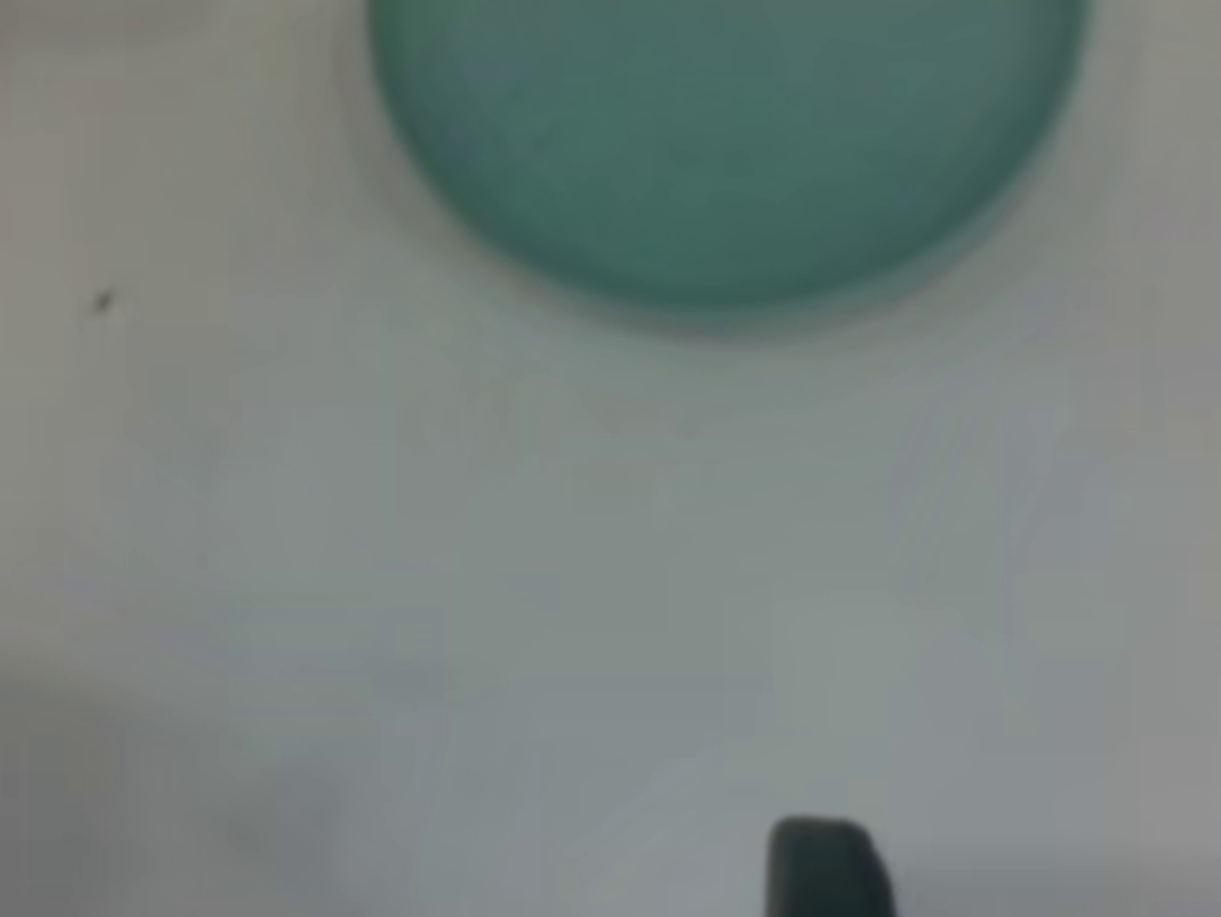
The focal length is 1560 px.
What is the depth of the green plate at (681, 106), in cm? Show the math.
Actual size ≈ 18.6 cm
Edges: (392, 109), (1060, 109)
Size in pixels = 1060 - 392 = 668 px
Depth = focal length · actual size / size in pixels = 1560 · 18.6 / 668 = 43.4 cm
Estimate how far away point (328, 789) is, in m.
0.419
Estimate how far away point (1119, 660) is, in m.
0.397
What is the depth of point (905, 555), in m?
0.412
